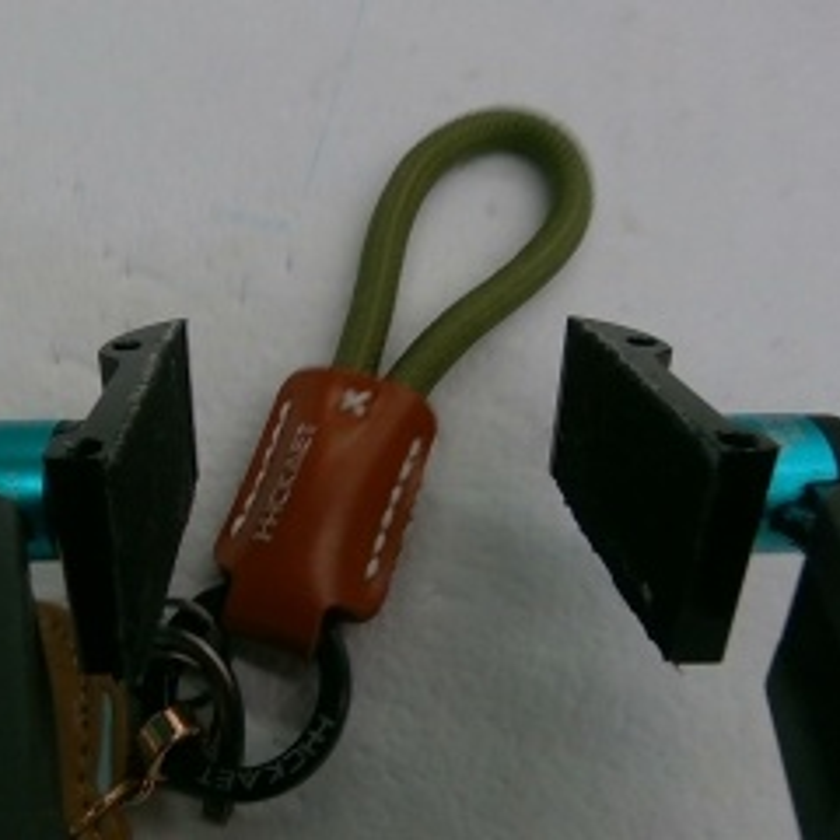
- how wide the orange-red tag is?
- I'd put it at 2.2 cm.
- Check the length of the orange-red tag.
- 3.8 cm end to end.
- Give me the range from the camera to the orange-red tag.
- 9.9 cm or so.
